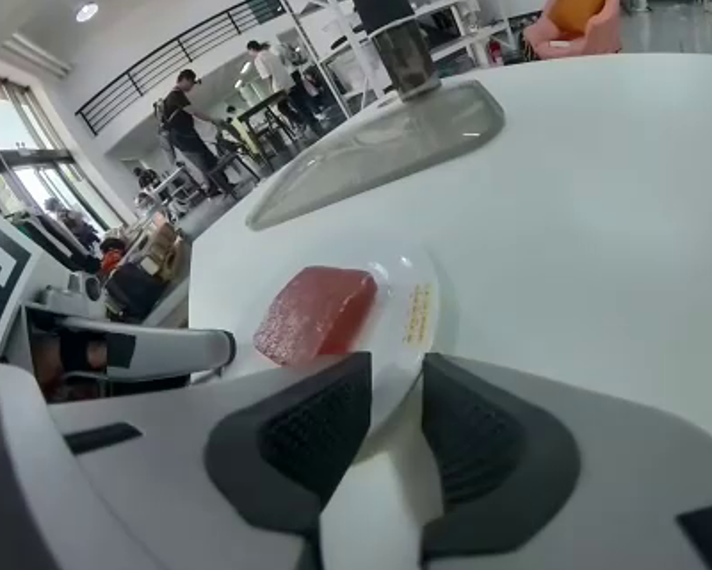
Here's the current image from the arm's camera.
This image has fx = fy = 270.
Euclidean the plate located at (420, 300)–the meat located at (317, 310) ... 6cm
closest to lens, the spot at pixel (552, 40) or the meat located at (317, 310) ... the meat located at (317, 310)
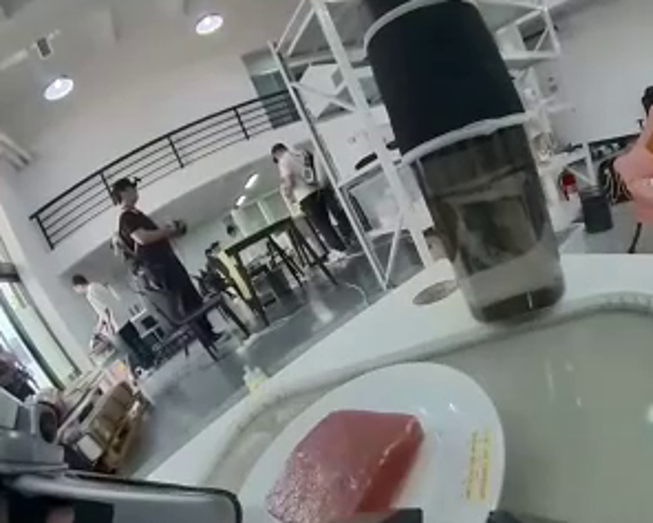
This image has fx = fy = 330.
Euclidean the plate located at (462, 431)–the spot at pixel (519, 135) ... 18cm
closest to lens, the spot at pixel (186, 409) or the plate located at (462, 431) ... the plate located at (462, 431)
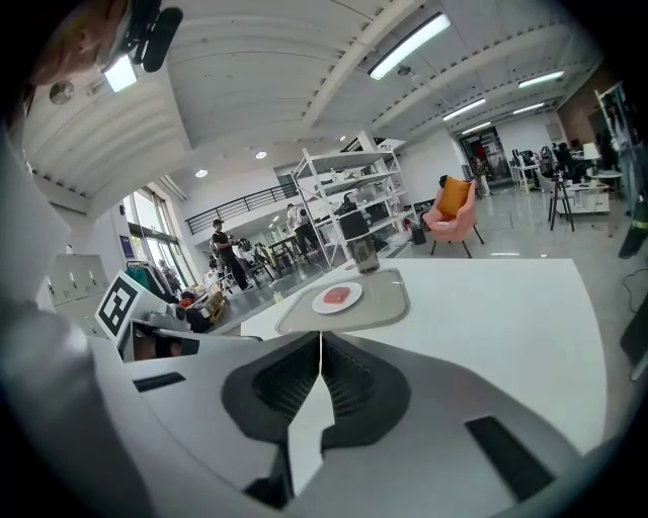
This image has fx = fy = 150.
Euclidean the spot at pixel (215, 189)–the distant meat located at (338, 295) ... 638cm
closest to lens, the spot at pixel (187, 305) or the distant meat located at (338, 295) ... the distant meat located at (338, 295)
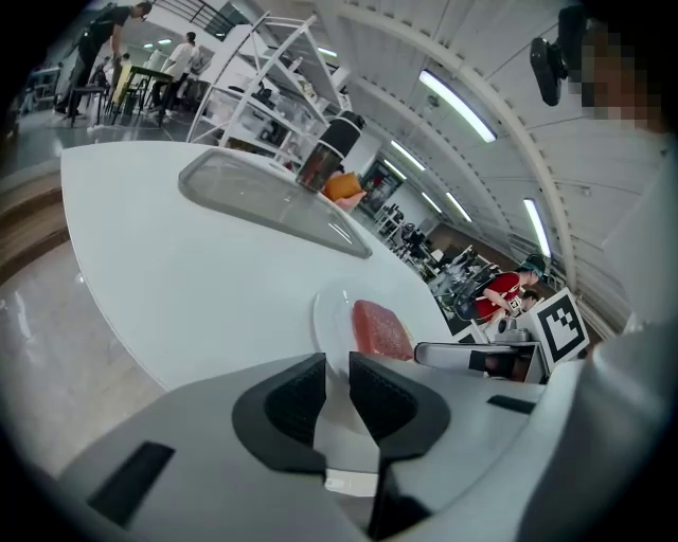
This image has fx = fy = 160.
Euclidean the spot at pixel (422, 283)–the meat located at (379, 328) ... 54cm
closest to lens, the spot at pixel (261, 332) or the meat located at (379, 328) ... the spot at pixel (261, 332)
